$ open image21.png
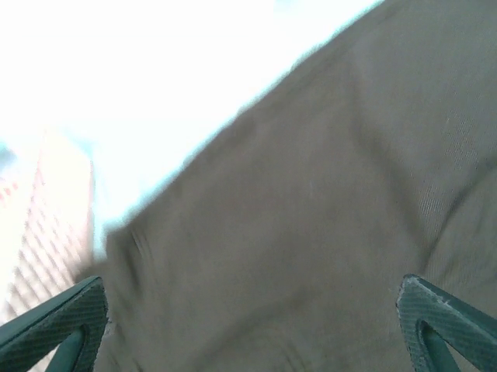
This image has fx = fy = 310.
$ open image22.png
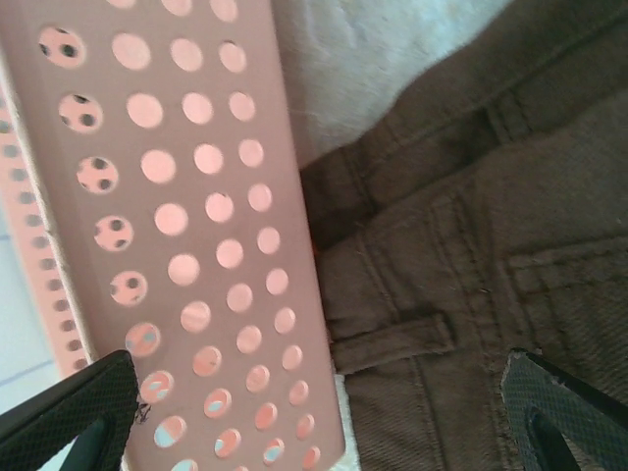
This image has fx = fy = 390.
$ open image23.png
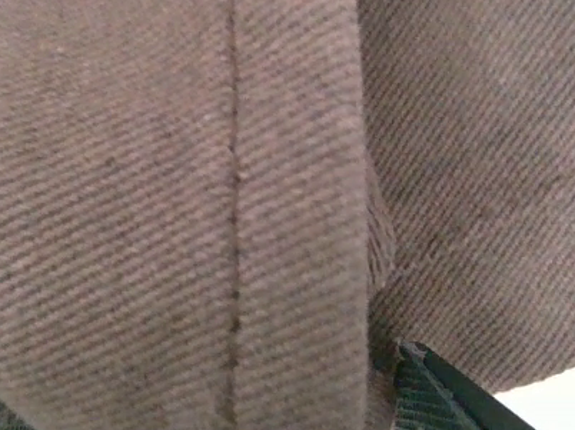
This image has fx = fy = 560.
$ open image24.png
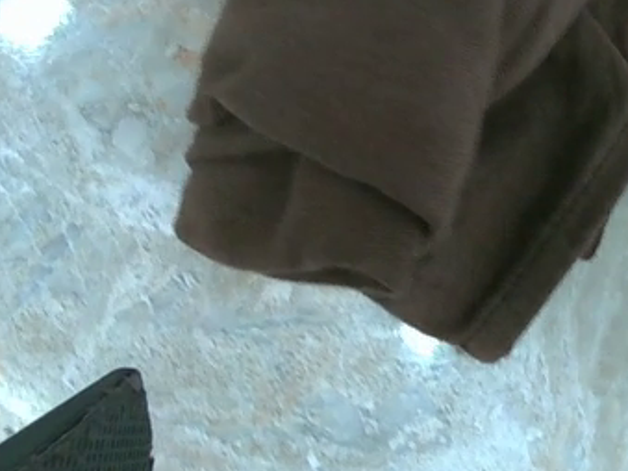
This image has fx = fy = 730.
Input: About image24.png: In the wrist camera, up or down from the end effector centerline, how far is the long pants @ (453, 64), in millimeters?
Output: 13 mm up
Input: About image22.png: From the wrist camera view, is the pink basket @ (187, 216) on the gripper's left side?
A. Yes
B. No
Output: A.
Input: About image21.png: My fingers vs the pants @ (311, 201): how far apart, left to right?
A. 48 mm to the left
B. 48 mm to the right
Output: B.
